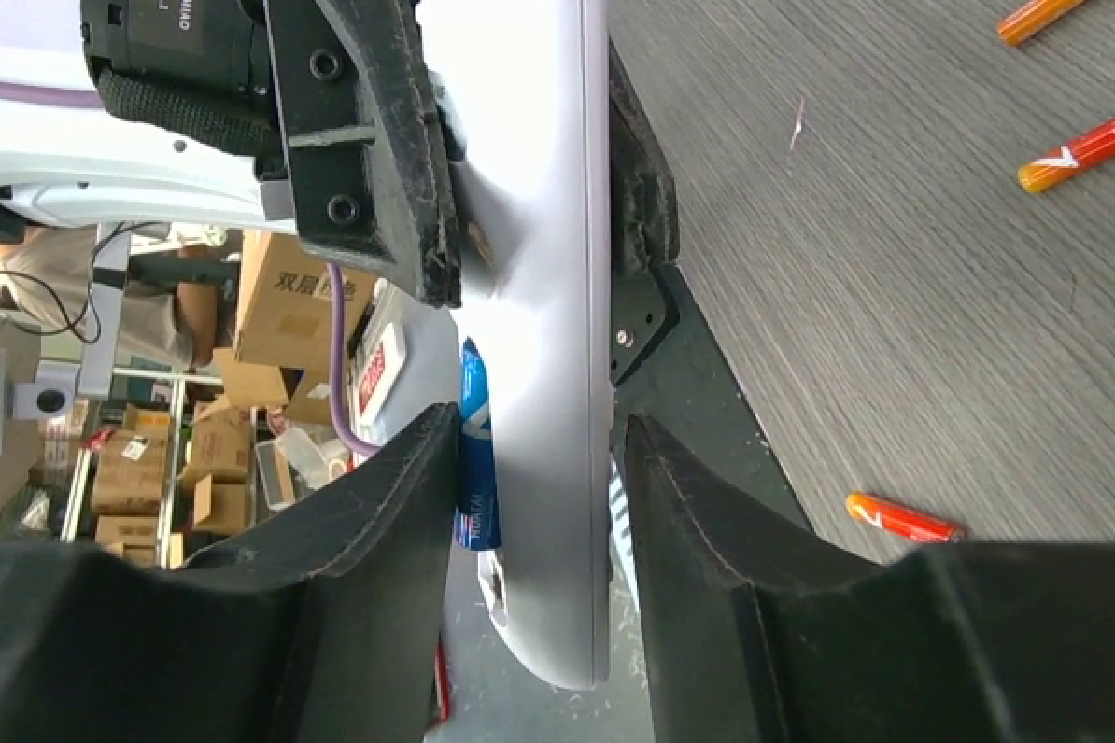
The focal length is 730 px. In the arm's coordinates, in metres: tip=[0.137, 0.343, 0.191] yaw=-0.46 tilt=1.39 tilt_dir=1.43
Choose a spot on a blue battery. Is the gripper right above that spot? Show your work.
Blue battery: at (475, 519)
Spot straight below the gripper: (1022, 482)
Offset right in the picture ≈ 0.000 m
Offset up in the picture ≈ -0.020 m
Picture right, in the arm's axes = (cos(yaw), sin(yaw)) = (cos(-0.46), sin(-0.46)) = (0.896, -0.444)
Picture up, in the arm's axes = (-sin(yaw), cos(yaw)) = (0.444, 0.896)
Move = offset right × picture right + offset up × picture up = 0.000 × (0.896, -0.444) + (-0.020) × (0.444, 0.896) = (-0.009, -0.018) m
Target = tip + move = (0.137, 0.343) + (-0.009, -0.018) = (0.128, 0.325) m
Distance to move = √((-0.009)² + (-0.018)²) = 0.02012 m
Lined up (within 0.02 m)? 0.02012 ≥ 0.02, so no
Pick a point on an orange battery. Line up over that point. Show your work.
Orange battery: at (1044, 8)
Spot straight below the gripper: (1022, 482)
Offset right in the picture ≈ 0.045 m
Offset up in the picture ≈ 0.148 m
Picture right, in the arm's axes = (cos(yaw), sin(yaw)) = (cos(-0.46), sin(-0.46)) = (0.896, -0.444)
Picture up, in the arm's axes = (-sin(yaw), cos(yaw)) = (0.444, 0.896)
Move = offset right × picture right + offset up × picture up = 0.045 × (0.896, -0.444) + 0.148 × (0.444, 0.896) = (0.106, 0.113) m
Target = tip + move = (0.137, 0.343) + (0.106, 0.113) = (0.243, 0.456) m
Distance to move = √(0.106² + 0.113²) = 0.155 m
Lined up to begin with (within 0.02 m)? 0.155 ≥ 0.02, so no
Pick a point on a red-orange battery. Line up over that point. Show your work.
Red-orange battery: at (865, 510)
Spot straight below the gripper: (1022, 482)
Offset right in the picture ≈ -0.055 m
Offset up in the picture ≈ -0.005 m
Picture right, in the arm's axes = (cos(yaw), sin(yaw)) = (cos(-0.46), sin(-0.46)) = (0.896, -0.444)
Picture up, in the arm's axes = (-sin(yaw), cos(yaw)) = (0.444, 0.896)
Move = offset right × picture right + offset up × picture up = -0.055 × (0.896, -0.444) + (-0.005) × (0.444, 0.896) = (-0.052, 0.020) m
Target = tip + move = (0.137, 0.343) + (-0.052, 0.020) = (0.085, 0.363) m
Distance to move = √((-0.052)² + 0.020²) = 0.056 m
Lined up to begin with (within 0.02 m)? 0.056 ≥ 0.02, so no
